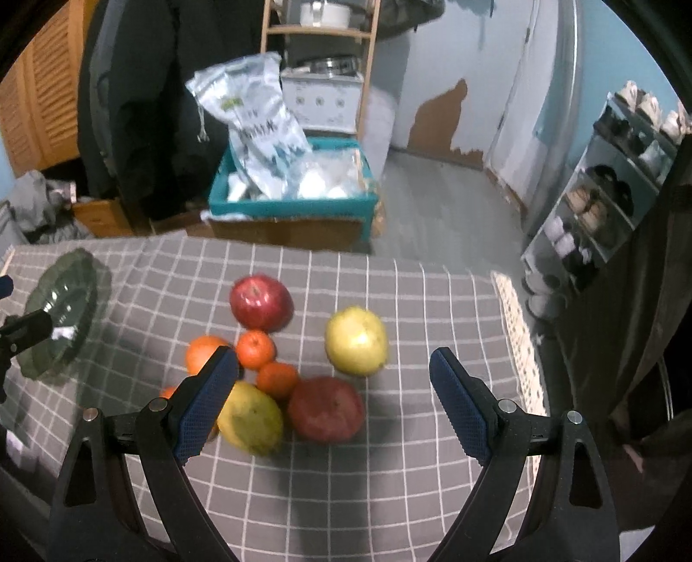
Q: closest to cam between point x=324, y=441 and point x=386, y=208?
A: point x=324, y=441
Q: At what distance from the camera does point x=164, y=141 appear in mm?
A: 523
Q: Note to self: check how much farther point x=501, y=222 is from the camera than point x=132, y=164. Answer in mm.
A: 725
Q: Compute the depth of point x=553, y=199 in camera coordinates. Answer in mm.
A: 954
